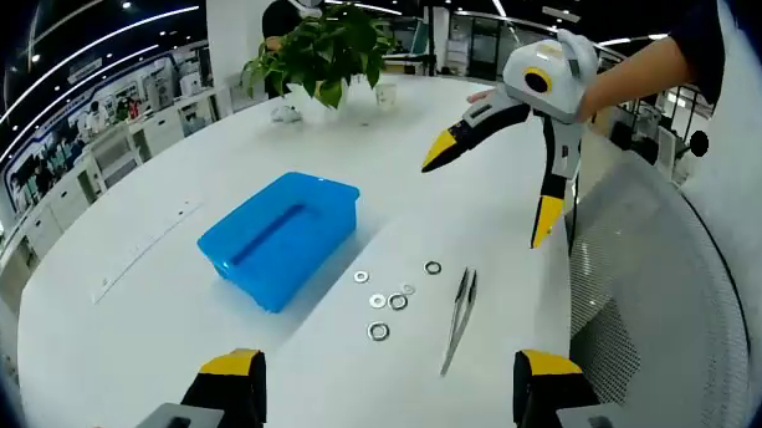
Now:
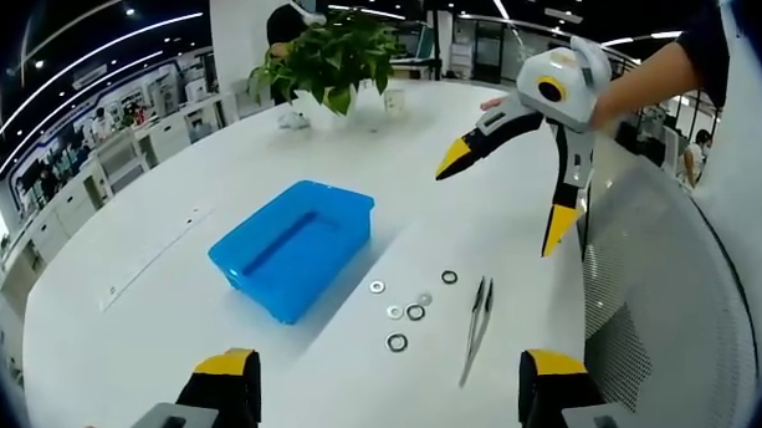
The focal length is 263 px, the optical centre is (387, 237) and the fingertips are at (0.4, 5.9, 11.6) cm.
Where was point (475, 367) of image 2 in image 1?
[457, 356]
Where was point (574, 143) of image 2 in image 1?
[562, 135]
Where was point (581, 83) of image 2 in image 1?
[567, 74]
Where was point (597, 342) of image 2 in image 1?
[584, 336]
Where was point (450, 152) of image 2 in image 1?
[436, 144]
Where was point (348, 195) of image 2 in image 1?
[335, 186]
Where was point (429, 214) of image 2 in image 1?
[416, 206]
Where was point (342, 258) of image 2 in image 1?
[327, 247]
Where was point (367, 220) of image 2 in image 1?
[353, 211]
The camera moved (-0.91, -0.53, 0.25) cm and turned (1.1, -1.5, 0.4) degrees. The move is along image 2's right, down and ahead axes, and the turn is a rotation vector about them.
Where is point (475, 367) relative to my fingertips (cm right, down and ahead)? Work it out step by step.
In image 1: (457, 356)
Lens distortion: too large to triangulate
Depth ~ 19.6 cm
Right of the camera ~ 7.5 cm
Down from the camera ~ 11.1 cm
Offset = (right, down, depth) - fingertips = (7.5, 11.1, 19.6) - (0.4, 5.9, 11.6) = (7.1, 5.2, 8.0) cm
Between the fingers? no
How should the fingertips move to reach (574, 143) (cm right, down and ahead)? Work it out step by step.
In image 1: (562, 135)
Lens distortion: too large to triangulate
Depth ~ 18.8 cm
Right of the camera ~ 17.5 cm
Down from the camera ~ -8.7 cm
Offset = (right, down, depth) - fingertips = (17.5, -8.7, 18.8) - (0.4, 5.9, 11.6) = (17.1, -14.6, 7.2) cm
Between the fingers? no
